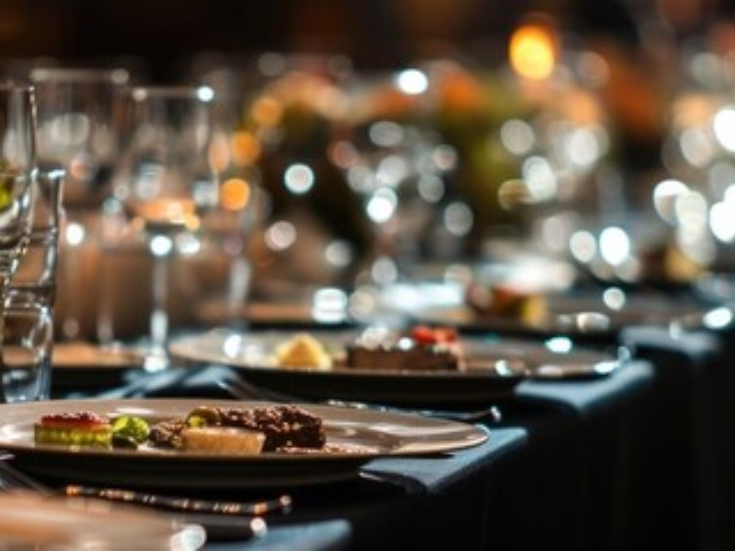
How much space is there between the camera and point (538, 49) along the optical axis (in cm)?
787

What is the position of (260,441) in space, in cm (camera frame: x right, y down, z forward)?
(-8, 12, 198)

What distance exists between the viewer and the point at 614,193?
668 centimetres

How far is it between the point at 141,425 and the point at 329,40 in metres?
11.3

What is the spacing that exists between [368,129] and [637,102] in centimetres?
353

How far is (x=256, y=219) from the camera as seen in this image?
4.25m

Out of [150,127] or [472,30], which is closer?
[150,127]

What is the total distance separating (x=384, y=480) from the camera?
81.0 inches

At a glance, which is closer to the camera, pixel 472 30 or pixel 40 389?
pixel 40 389

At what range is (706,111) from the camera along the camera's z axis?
8.31 metres

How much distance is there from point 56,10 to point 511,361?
8349 mm

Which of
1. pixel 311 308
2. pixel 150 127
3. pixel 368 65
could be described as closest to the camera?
pixel 150 127

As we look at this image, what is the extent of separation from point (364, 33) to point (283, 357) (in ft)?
35.7

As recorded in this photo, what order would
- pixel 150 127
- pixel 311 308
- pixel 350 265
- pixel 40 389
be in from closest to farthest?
pixel 40 389, pixel 150 127, pixel 311 308, pixel 350 265

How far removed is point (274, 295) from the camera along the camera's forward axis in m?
4.05

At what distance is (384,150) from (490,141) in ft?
3.31

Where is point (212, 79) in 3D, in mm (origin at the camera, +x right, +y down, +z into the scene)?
(-264, -335, 4610)

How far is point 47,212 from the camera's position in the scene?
2471 mm

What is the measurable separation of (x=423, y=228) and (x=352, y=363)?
192 centimetres

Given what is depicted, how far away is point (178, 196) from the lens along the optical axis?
3154 mm

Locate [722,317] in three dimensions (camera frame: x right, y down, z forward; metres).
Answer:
(0.48, 0.06, 3.74)

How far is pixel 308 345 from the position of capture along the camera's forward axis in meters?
2.85

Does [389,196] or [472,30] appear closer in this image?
[389,196]
